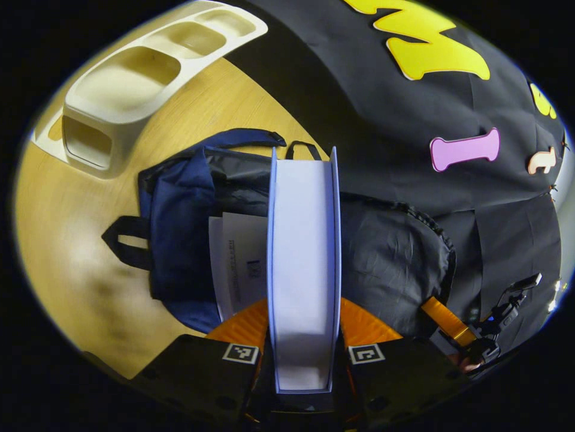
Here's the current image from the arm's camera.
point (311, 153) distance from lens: 54 cm
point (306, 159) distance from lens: 51 cm
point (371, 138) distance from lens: 46 cm
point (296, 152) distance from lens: 47 cm
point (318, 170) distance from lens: 12 cm
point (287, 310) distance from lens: 10 cm
